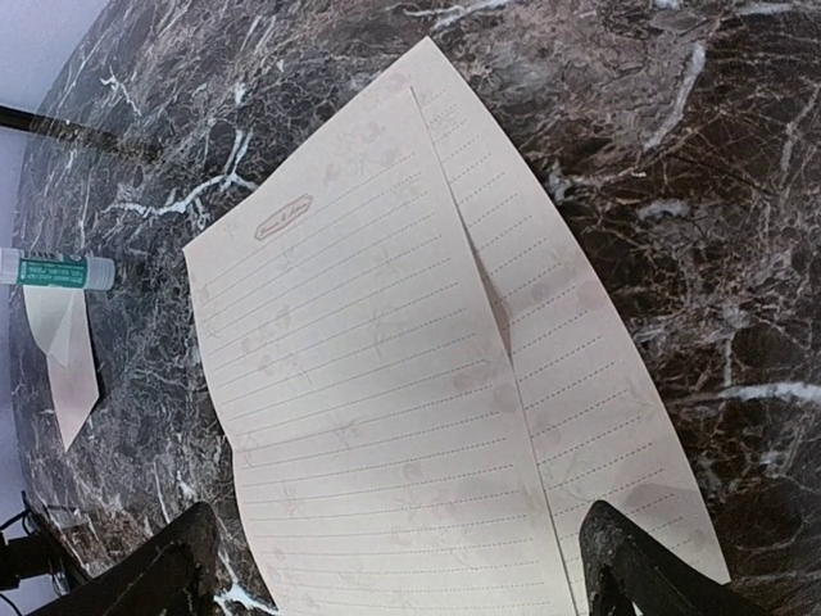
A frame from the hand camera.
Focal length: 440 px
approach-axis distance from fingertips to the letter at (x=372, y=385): 6.1 cm
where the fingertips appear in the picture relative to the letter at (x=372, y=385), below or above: below
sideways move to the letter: 0.9 cm to the left
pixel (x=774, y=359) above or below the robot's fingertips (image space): above
